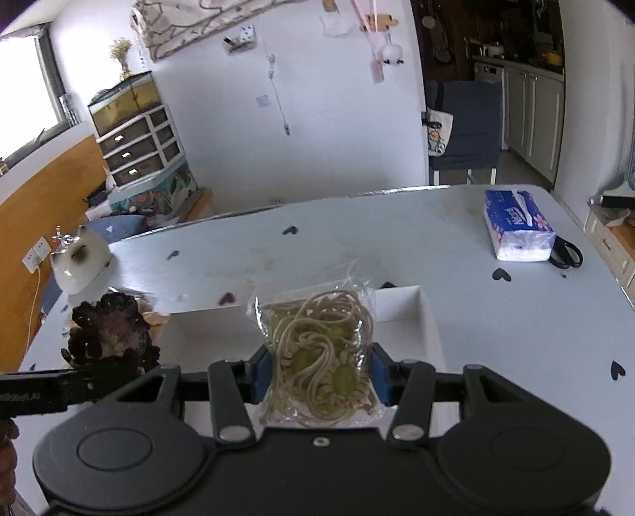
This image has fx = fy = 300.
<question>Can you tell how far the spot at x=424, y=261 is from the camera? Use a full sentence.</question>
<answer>The picture puts the spot at x=424, y=261 at a depth of 40.2cm.</answer>
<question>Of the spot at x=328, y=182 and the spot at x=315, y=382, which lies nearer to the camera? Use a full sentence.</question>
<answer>The spot at x=328, y=182 and the spot at x=315, y=382 differ in depth, and the closer of them is the spot at x=315, y=382.</answer>
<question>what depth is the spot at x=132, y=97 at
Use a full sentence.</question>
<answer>Seen from the camera, the spot at x=132, y=97 lies at a depth of 89.8cm.</answer>
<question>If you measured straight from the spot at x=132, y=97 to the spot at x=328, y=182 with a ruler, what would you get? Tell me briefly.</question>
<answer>Straight-line distance, the spot at x=132, y=97 to the spot at x=328, y=182: 103.1cm.</answer>
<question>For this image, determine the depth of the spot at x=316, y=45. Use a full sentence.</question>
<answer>Along the camera's viewing axis, the spot at x=316, y=45 is 93.1cm out.</answer>
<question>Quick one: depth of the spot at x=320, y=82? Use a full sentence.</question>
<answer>The spot at x=320, y=82 sits 105.2cm from the camera.</answer>
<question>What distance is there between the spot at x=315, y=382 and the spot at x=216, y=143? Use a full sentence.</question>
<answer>The vector from the spot at x=315, y=382 to the spot at x=216, y=143 has a length of 143.1cm.</answer>
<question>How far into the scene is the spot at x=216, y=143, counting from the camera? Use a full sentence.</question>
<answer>From the look of it, the spot at x=216, y=143 is 126.6cm from the camera.</answer>
